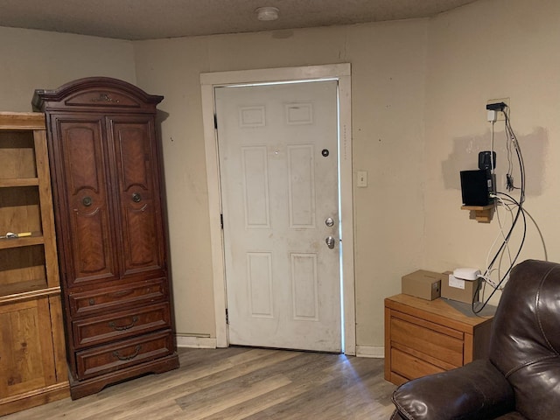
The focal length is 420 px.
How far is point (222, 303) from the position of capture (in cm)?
326

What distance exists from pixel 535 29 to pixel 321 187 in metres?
1.54

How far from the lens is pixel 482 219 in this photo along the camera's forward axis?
2.57m

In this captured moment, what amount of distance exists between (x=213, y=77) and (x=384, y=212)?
61.4 inches

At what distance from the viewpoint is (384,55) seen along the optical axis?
284cm

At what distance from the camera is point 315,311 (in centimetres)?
313

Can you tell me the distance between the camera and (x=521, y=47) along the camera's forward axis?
2285 millimetres

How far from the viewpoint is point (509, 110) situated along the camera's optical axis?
7.79ft

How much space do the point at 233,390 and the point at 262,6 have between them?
2.38 metres

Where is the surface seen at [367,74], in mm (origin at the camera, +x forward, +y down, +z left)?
(2869, -923, -600)

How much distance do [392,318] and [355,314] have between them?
0.42 metres

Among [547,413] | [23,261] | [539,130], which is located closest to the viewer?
[547,413]

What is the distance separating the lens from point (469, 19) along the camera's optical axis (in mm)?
2533

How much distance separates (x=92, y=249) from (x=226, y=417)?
131 centimetres

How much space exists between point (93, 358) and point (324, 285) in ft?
5.32

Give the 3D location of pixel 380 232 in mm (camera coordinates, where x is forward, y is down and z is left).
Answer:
(2990, 159, -713)

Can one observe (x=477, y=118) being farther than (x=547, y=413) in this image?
Yes

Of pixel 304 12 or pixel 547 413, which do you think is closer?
pixel 547 413

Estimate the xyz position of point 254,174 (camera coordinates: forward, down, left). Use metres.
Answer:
(3.11, -0.26, 0.19)

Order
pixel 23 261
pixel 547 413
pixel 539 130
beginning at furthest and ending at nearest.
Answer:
pixel 23 261 > pixel 539 130 > pixel 547 413

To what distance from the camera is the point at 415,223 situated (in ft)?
9.66

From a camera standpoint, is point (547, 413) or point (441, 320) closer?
point (547, 413)

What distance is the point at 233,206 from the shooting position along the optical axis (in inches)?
125
